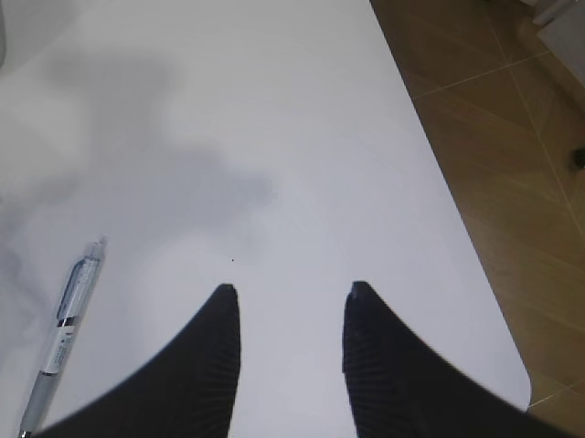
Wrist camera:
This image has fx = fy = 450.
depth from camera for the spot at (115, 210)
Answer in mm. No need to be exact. Estimated at 345 millimeters.
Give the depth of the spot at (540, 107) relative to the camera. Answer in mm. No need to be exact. It's 1147 millimeters away.
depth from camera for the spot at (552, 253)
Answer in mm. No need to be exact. Close to 1102 millimeters.
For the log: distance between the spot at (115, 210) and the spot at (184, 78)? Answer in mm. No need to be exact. About 119 millimeters apart.
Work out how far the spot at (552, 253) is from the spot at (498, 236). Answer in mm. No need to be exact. About 142 millimeters, straight-line.
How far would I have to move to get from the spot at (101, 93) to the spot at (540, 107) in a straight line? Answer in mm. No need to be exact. Approximately 1119 millimeters.
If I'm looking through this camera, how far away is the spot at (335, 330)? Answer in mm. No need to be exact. 352 millimeters from the camera.
